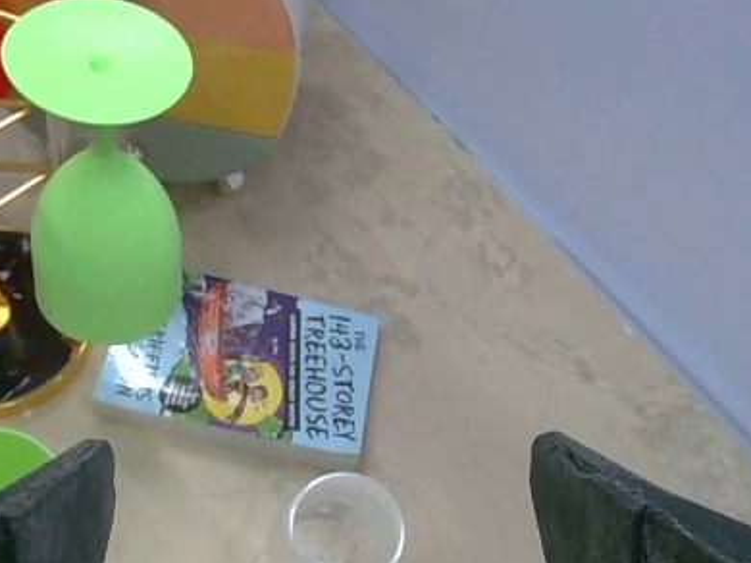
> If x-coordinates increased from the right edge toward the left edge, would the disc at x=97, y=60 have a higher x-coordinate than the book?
Yes
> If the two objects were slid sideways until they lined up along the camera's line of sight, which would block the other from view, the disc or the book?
The disc
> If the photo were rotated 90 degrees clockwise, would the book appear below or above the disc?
Below
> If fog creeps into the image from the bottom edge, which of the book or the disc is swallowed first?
The book
